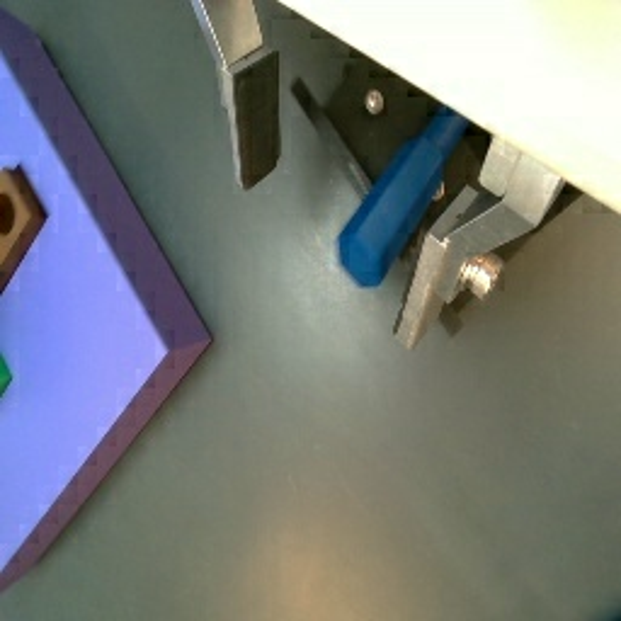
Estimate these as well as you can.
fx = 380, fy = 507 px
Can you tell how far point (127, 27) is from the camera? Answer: Looks like 268 millimeters.
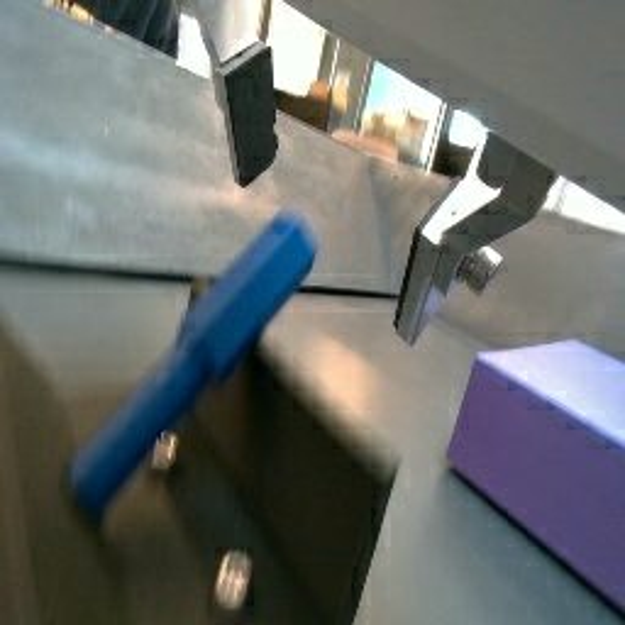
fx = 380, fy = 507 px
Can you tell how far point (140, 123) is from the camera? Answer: Looks like 360 millimeters.
